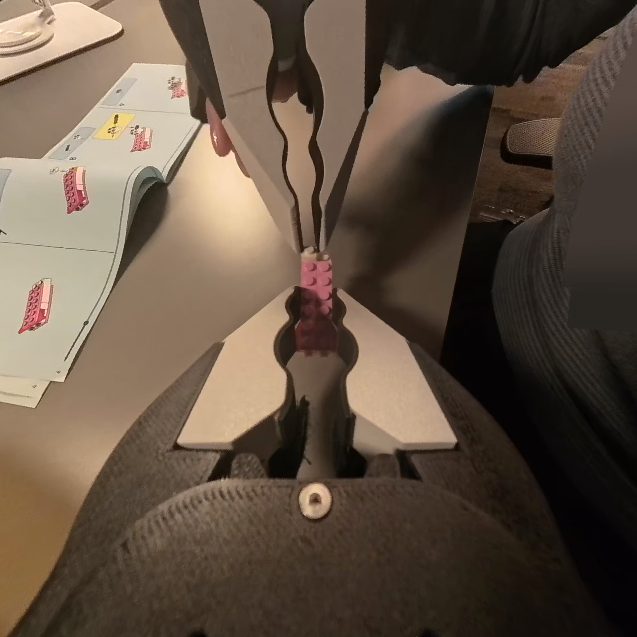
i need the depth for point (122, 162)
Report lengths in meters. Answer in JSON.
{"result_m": 0.246}

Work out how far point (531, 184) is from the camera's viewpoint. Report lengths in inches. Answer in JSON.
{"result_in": 45.0}

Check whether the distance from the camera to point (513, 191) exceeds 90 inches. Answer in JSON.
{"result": false}

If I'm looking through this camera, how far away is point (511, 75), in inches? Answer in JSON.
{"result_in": 9.4}

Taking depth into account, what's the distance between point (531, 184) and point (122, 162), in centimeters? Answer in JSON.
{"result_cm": 147.5}

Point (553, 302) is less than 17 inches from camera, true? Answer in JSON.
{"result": true}

